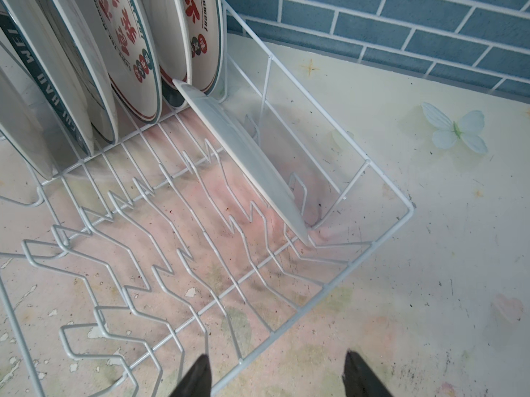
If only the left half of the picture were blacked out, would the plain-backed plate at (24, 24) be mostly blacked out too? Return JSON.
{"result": "yes"}

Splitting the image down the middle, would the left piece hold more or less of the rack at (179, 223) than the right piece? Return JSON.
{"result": "more"}

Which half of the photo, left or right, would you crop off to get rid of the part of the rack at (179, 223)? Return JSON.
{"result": "left"}

